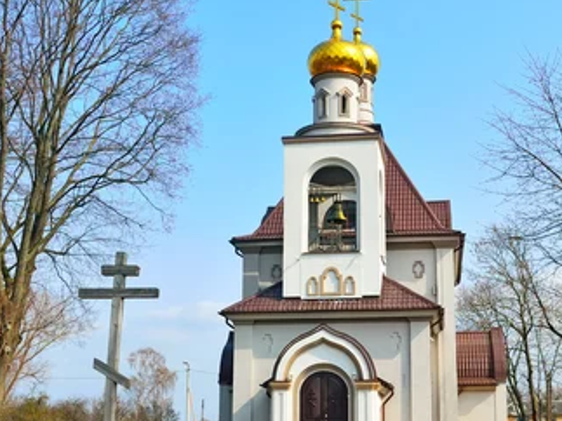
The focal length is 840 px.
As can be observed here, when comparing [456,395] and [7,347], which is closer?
[7,347]

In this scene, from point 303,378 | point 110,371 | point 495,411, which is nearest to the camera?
point 110,371

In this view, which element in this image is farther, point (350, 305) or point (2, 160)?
point (350, 305)

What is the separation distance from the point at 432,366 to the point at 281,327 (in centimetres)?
465

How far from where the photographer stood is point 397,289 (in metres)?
22.9

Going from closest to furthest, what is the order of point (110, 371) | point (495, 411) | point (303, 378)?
point (110, 371)
point (303, 378)
point (495, 411)

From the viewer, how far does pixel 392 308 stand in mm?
21753

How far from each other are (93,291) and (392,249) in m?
12.3

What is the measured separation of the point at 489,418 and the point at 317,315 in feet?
23.8

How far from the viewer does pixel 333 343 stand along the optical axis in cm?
2142

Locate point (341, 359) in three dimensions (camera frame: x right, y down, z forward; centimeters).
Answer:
(156, 382, 2139)

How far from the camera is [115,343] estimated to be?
14.6 meters

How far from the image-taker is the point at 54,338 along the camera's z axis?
34.4m

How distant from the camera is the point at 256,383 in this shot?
876 inches

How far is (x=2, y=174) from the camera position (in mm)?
16196

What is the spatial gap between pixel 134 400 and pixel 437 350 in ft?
130

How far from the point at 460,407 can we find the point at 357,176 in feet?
26.5

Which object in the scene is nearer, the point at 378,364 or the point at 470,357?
the point at 378,364

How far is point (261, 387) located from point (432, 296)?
19.6 ft

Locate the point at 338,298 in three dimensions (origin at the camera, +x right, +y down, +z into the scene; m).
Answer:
(1.55, 2.37, 22.57)

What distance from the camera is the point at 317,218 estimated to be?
24.8 metres

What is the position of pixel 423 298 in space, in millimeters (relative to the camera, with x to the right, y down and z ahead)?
(3865, 2380, 22559)

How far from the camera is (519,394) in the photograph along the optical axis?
39209 mm
